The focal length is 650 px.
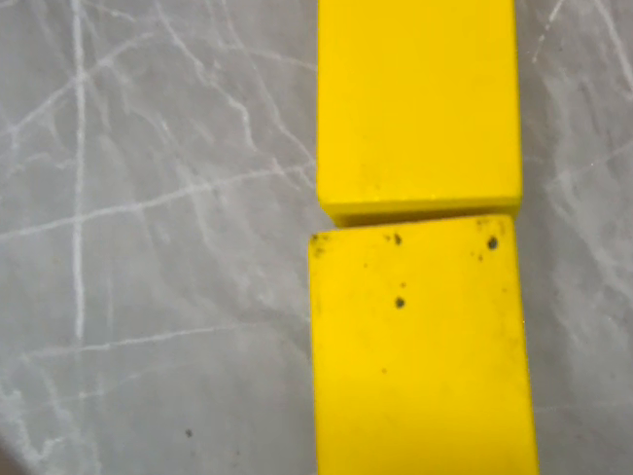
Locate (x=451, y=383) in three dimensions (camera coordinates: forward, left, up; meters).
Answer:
(0.089, -0.019, -0.019)

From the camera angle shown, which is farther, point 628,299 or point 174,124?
point 174,124

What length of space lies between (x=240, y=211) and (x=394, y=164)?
0.03 metres

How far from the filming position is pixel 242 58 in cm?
12.4

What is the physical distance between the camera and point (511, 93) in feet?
0.31

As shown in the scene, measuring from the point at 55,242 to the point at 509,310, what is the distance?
0.258 feet

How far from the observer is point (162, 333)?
0.12 m

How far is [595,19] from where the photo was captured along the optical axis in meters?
0.11

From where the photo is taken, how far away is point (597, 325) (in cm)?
9.9

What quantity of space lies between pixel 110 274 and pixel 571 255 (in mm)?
78

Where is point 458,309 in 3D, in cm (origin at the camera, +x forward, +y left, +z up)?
(9.0, -2.1, -0.9)

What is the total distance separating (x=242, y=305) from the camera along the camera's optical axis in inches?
4.49

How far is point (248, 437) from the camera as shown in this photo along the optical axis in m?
0.11

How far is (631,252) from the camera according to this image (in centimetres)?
10.1

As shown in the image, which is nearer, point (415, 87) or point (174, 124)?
point (415, 87)

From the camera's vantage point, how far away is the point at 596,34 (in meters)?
0.11

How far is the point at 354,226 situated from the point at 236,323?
0.03 m

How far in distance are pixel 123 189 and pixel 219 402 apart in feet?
0.13

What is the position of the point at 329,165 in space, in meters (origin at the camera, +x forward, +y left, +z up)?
(0.100, -0.003, 0.010)

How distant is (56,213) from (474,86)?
0.07 meters
